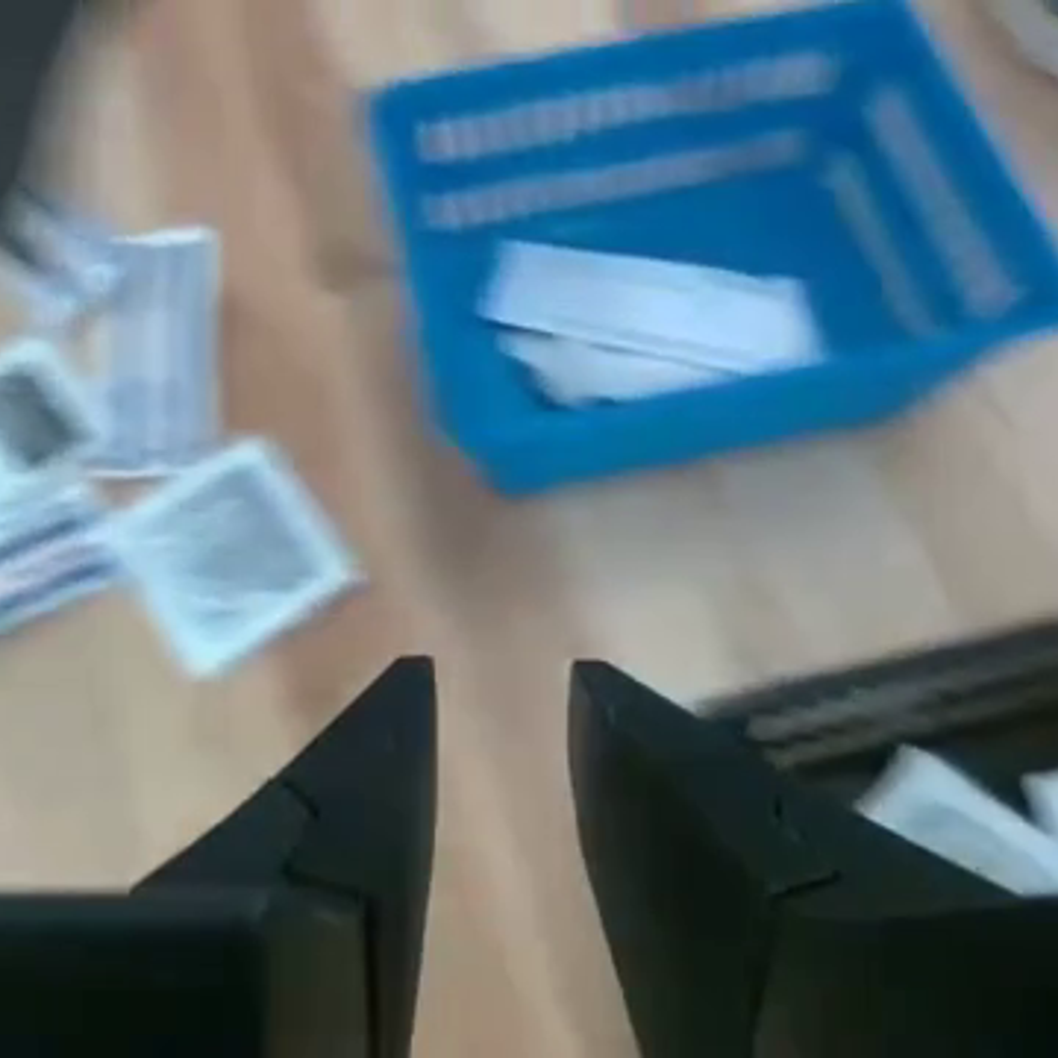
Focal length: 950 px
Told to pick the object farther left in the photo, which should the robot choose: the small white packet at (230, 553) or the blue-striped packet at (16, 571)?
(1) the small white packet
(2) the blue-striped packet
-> (2) the blue-striped packet
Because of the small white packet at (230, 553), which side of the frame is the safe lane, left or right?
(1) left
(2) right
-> (2) right
